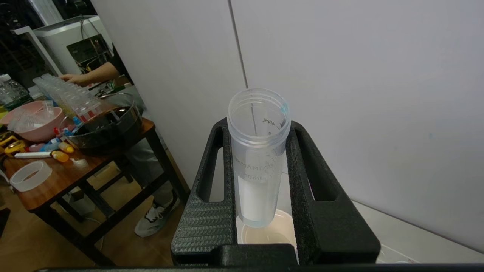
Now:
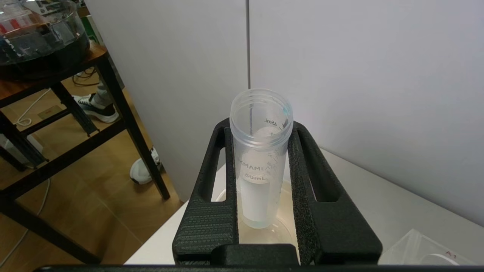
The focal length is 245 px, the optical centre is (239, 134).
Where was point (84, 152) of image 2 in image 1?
[139, 202]
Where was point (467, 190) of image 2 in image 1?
[403, 208]
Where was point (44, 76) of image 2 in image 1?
[115, 150]
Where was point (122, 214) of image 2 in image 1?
[167, 254]
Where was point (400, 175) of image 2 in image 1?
[364, 202]
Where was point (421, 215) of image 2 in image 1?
[380, 228]
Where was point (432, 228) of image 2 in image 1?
[387, 236]
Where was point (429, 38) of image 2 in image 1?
[347, 125]
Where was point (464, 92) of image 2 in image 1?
[375, 152]
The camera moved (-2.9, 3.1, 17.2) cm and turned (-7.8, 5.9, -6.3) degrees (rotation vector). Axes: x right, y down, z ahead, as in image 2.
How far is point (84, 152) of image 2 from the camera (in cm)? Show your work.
Same point in image 1: (139, 202)
Lens distortion: small
Without the rotation = (139, 202) rotated by (7.8, -5.9, 6.3) degrees = (106, 157)
Shift in x = 106 - 84 = 22 px
Pixels from centre = 106 - 239 = -133 px
Depth = (focal length * move right - pixels from centre * move ahead) / shift = (245 * (-2.9) - (-133) * 17.2) / 22 = (-710.5 - (-2287.6)) / 22 = 1577.1 / 22 = 71.7 cm
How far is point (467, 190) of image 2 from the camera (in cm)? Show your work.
Same point in image 1: (403, 208)
Lens distortion: small
Without the rotation = (403, 208) rotated by (7.8, -5.9, 6.3) degrees = (358, 184)
Shift in x = 358 - 467 = -109 px
Pixels from centre = 358 - 239 = 119 px
Depth = (focal length * move right - pixels from centre * move ahead) / shift = (245 * (-2.9) - 119 * 17.2) / (-109) = (-710.5 - 2046.8) / (-109) = -2757.3 / (-109) = 25.3 cm
